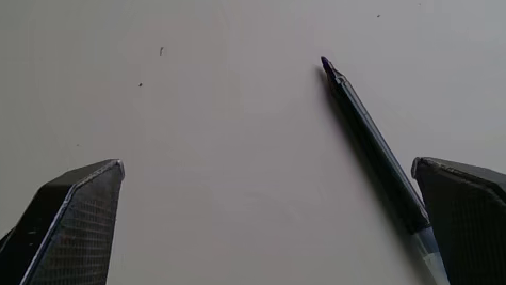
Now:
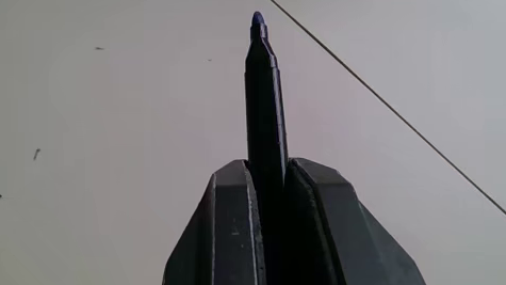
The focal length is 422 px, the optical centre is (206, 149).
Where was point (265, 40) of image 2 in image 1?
on the gripper
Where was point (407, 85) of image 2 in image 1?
out of view
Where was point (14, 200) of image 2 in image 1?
[150, 83]
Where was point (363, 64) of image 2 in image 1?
out of view
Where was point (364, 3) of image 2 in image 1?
out of view
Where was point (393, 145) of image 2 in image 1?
out of view
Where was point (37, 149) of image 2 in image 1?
[158, 47]
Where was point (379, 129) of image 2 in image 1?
out of view
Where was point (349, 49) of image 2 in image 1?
out of view
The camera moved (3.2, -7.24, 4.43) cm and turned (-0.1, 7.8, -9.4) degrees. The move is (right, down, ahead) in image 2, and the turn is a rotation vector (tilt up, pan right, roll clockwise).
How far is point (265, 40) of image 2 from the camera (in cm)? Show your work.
Same point in image 1: it moves with the camera, so can't triangulate
Depth ≈ 10.9 cm
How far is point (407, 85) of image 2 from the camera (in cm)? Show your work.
Same point in image 1: out of view, so can't triangulate
Depth ≈ 26.0 cm
